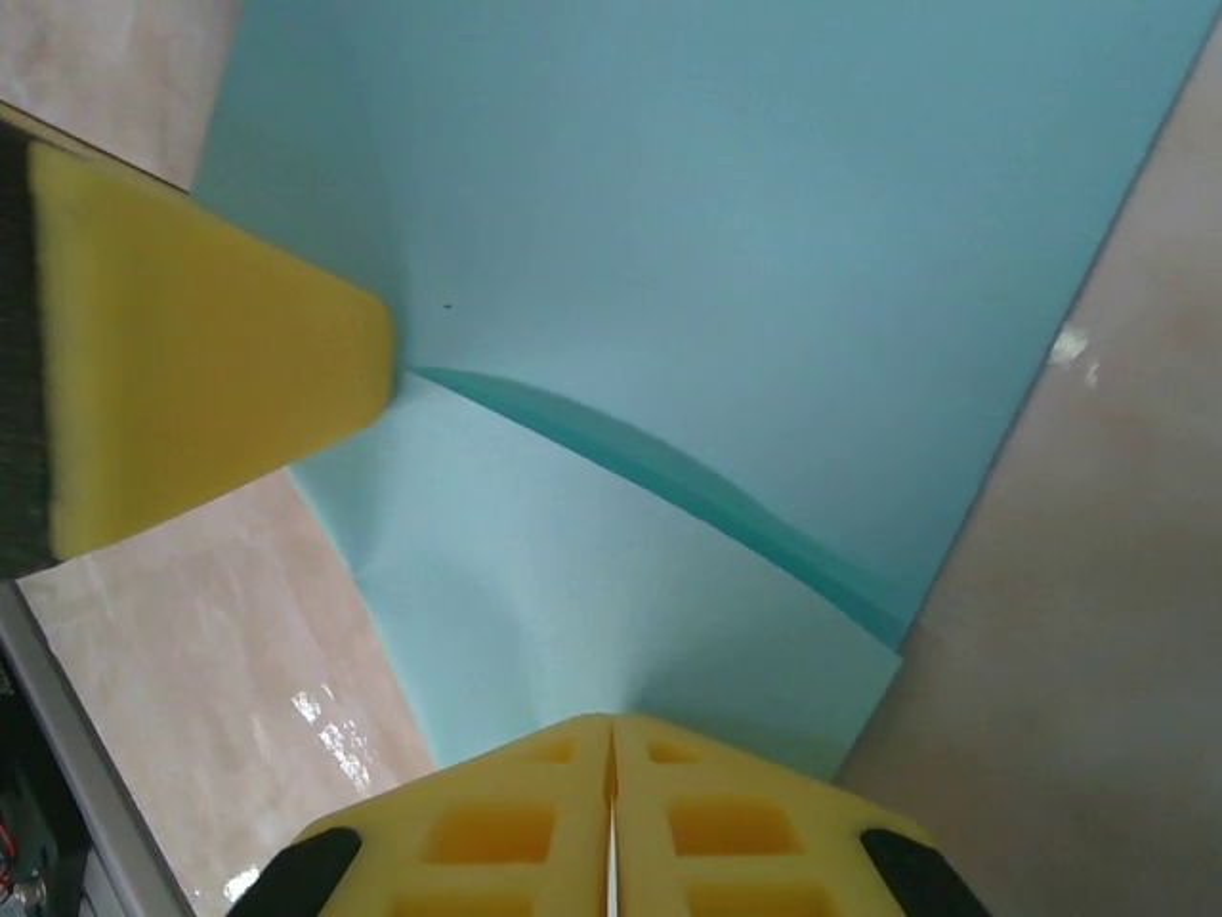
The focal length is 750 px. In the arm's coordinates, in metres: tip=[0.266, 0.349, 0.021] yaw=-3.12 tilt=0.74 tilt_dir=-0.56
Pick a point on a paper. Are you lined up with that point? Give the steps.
Paper: pixel (541, 593)
Spot straight below the gripper: (668, 719)
Offset right in the picture ≈ -0.023 m
Offset up in the picture ≈ 0.014 m
Picture right, in the arm's axes = (cos(yaw), sin(yaw)) = (cos(-3.12), sin(-3.12)) = (-1.000, -0.022)
Picture up, in the arm's axes = (-sin(yaw), cos(yaw)) = (0.022, -1.000)
Move = offset right × picture right + offset up × picture up = -0.023 × (-1.000, -0.022) + 0.014 × (0.022, -1.000) = (0.023, -0.013) m
New position = tip + move = (0.266, 0.349) + (0.023, -0.013) = (0.289, 0.336) m
Length of the move = √(0.023² + (-0.013)²) = 0.026 m
Lined up (within 0.02 m)? 0.026 ≥ 0.02, so no
